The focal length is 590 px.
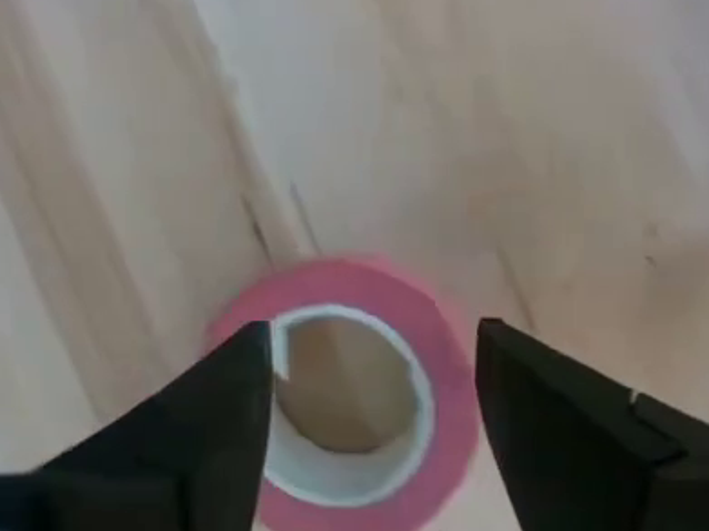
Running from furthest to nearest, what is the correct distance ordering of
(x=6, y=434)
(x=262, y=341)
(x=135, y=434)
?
(x=6, y=434)
(x=262, y=341)
(x=135, y=434)

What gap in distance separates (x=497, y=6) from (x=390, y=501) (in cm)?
11.3

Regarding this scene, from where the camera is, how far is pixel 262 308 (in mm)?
140

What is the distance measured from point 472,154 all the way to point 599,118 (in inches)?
1.13

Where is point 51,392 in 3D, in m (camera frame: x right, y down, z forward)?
(-0.083, 0.035, 0.160)

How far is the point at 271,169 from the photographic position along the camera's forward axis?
0.146 metres

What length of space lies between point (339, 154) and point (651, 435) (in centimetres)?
9.5

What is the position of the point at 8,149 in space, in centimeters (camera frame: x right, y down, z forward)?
(-9.4, -3.2, 15.7)

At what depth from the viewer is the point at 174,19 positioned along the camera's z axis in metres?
0.147

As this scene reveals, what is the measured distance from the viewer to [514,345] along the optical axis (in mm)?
96

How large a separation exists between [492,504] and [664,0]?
12.1 centimetres

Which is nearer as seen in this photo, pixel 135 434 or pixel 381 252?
pixel 135 434

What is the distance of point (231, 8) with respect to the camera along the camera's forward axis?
145 millimetres

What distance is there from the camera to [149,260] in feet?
0.500

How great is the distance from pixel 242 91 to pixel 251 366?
0.084 metres

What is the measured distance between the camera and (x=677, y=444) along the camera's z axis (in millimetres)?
66

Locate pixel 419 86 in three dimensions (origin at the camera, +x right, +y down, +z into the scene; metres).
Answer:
(0.015, -0.042, 0.139)

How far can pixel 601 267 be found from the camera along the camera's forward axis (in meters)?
0.136

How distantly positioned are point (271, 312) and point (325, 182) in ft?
0.112

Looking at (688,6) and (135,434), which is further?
(688,6)

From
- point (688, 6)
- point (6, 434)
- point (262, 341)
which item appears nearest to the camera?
point (262, 341)

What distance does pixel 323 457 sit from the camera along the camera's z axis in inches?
5.54

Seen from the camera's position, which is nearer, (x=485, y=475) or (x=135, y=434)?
(x=135, y=434)
